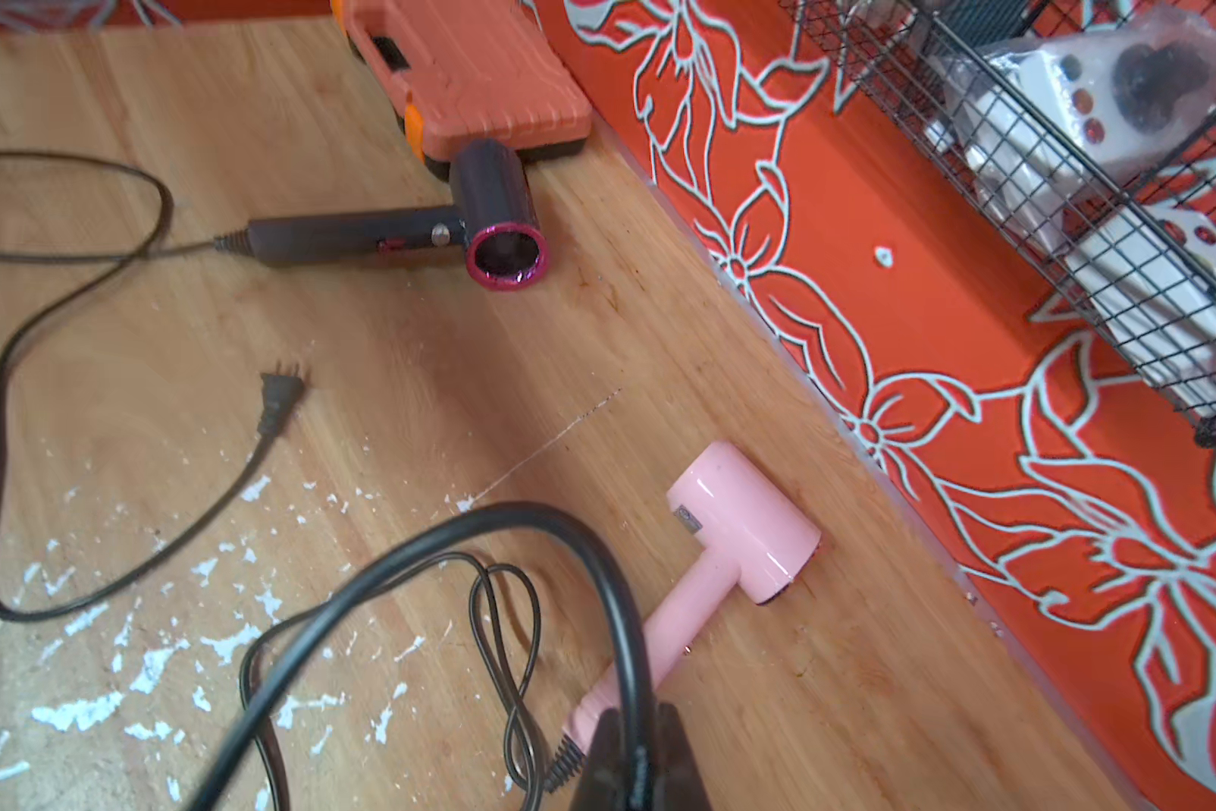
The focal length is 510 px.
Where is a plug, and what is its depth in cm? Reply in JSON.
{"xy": [283, 387], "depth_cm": 38.1}
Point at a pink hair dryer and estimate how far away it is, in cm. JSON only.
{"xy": [758, 539], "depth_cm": 38.5}
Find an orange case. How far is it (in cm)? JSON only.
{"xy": [470, 73], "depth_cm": 52.6}
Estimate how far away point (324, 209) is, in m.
0.473
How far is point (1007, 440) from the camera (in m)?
0.451
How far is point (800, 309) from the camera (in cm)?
56.3
